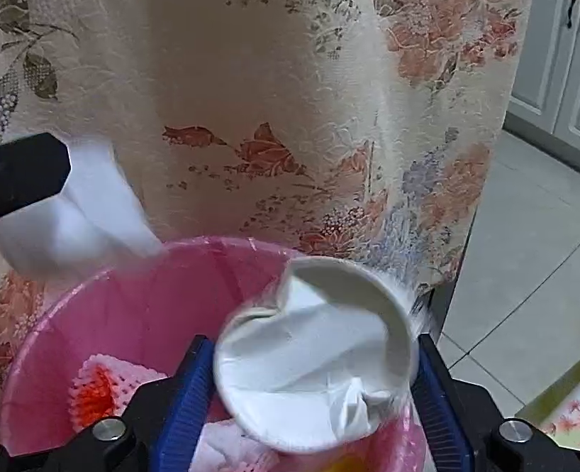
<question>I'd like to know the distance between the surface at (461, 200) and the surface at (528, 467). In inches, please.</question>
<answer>About 19.3 in, straight-line.</answer>
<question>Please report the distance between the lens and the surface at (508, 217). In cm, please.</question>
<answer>Around 131.1 cm.</answer>
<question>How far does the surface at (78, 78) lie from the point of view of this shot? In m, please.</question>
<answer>0.223 m, roughly.</answer>
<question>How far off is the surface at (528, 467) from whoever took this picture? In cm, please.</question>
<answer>It's about 6.0 cm away.</answer>
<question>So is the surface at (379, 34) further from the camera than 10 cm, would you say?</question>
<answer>Yes</answer>
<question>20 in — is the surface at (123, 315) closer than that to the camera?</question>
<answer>Yes</answer>
